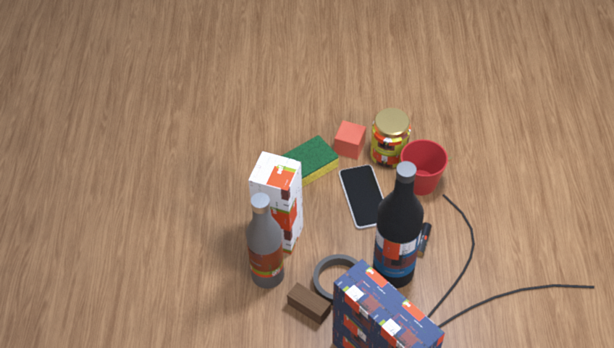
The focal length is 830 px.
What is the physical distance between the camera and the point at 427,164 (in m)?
1.623

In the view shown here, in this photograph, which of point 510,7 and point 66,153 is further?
point 510,7

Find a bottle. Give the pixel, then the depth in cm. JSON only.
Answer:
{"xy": [264, 244], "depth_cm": 137.2}

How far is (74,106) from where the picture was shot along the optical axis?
5.768ft

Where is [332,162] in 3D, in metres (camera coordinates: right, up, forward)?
(0.050, 0.022, 1.625)

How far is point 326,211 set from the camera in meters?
1.585

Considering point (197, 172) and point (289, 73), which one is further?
point (289, 73)

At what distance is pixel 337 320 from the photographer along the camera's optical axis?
1.338 meters

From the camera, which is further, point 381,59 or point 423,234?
point 381,59

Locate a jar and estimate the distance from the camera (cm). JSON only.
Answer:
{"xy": [389, 136], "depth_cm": 156.7}

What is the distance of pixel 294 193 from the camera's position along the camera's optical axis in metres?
1.420

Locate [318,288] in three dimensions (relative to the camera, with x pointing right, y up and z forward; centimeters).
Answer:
(2.0, -20.1, 145.7)

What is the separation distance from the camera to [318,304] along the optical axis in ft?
4.682

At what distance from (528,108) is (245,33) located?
0.647m

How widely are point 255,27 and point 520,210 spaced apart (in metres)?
0.735

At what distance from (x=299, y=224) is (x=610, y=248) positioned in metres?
0.575

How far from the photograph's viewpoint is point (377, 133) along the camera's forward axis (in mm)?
1583

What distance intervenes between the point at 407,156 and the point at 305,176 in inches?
7.83

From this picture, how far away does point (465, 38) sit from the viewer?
1.865 meters
